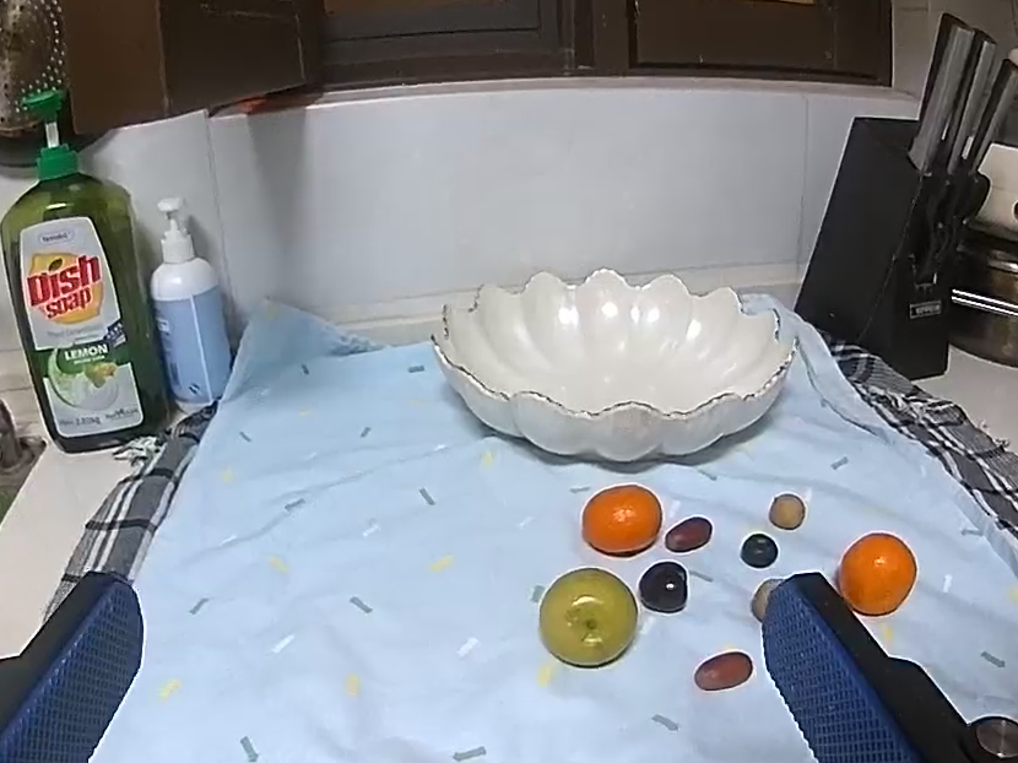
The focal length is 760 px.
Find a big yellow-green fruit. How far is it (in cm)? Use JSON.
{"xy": [586, 622], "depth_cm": 33.7}
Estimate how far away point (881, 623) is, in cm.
34.2
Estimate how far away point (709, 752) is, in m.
0.28
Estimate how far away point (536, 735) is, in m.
0.31
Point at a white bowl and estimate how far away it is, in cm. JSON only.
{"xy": [600, 367], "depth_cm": 65.9}
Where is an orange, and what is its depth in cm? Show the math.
Position in the image: (621, 517)
Edge pixels: (581, 520), (661, 520)
Size in pixels = 661 - 581 = 80 px
Physical size ≈ 4.7 cm
Depth = focal length × physical size / size in pixels = 760 × 4.7 / 80 = 44.6 cm
